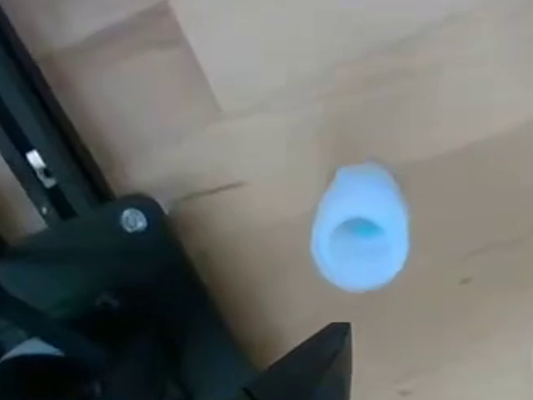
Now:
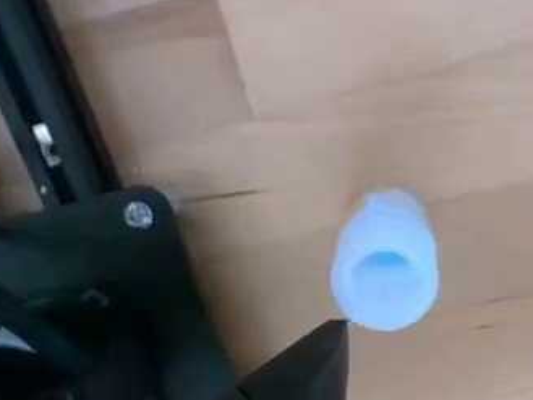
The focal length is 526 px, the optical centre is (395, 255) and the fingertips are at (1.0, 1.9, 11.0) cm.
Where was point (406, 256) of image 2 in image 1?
[377, 222]
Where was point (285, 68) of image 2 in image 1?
[247, 66]
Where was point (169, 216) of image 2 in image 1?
[161, 217]
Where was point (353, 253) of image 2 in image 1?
[329, 224]
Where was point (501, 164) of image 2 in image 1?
[462, 125]
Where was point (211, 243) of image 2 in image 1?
[204, 236]
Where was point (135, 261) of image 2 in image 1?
[137, 263]
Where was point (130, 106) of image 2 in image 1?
[110, 122]
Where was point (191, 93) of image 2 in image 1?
[164, 101]
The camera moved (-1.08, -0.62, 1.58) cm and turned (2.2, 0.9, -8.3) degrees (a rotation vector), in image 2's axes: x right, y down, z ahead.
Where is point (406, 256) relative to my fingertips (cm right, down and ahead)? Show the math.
In image 1: (377, 222)
Lens distortion: small
Corrected for the turn = (377, 222) rotated by (-2.2, -0.9, 8.3) degrees = (372, 239)
Parallax in x = 372 - 406 = -34 px
Pixels from centre = 372 - 395 = -23 px
Depth = (focal length · move right - pixels from centre · move ahead) / parallax = (526 · (-1.08) - (-23) · 1.58) / (-34) = (-568.08 - (-36.34)) / (-34) = -531.74 / (-34) = 15.6 cm
Right of the camera = (x - centre x) · depth / focal length = (406 - 395) · 15.6 / 526 = 0.3 cm
Down from the camera = (y - centre y) · depth / focal length = (256 - 255) · 15.6 / 526 = 0.0 cm
Offset = (right, down, depth) - fingertips = (0.3, 0.0, 15.6) - (1.0, 1.9, 11.0) = (-0.7, -1.9, 4.6) cm
Would the fingertips close on that exact spot? no
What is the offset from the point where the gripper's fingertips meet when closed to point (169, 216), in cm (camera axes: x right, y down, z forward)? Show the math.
In image 1: (161, 217)
Lens distortion: small
Corrected for the turn = (161, 217) rotated by (-2.2, -0.9, 8.3) degrees = (158, 203)
Parallax in y = 203 - 216 = -13 px
Pixels from centre = 203 - 255 = -52 px
Depth = (focal length · move down - pixels from centre · move ahead) / parallax = (526 · (-0.62) - (-52) · 1.58) / (-13) = (-326.12 - (-82.16)) / (-13) = -243.96 / (-13) = 18.8 cm
Right of the camera = (x - centre x) · depth / focal length = (169 - 395) · 18.8 / 526 = -8.1 cm
Down from the camera = (y - centre y) · depth / focal length = (216 - 255) · 18.8 / 526 = -1.4 cm
Offset = (right, down, depth) - fingertips = (-8.1, -1.4, 18.8) - (1.0, 1.9, 11.0) = (-9.1, -3.3, 7.8) cm
Would the fingertips close on that exact spot? no
